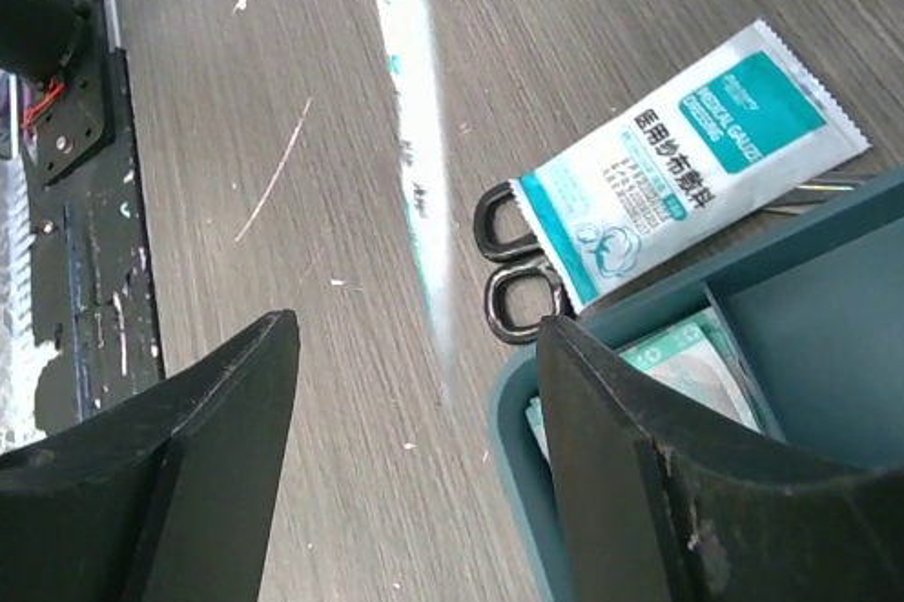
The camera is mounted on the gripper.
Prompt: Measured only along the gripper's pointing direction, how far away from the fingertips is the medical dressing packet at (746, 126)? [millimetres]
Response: 91 millimetres

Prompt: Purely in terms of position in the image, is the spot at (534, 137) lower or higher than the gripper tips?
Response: higher

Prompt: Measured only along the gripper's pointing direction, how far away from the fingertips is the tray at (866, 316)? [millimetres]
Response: 30 millimetres

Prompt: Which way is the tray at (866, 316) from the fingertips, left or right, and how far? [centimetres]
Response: 12.6 centimetres right

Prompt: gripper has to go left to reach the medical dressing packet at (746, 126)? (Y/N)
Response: N

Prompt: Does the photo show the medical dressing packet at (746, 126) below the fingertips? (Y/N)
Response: N

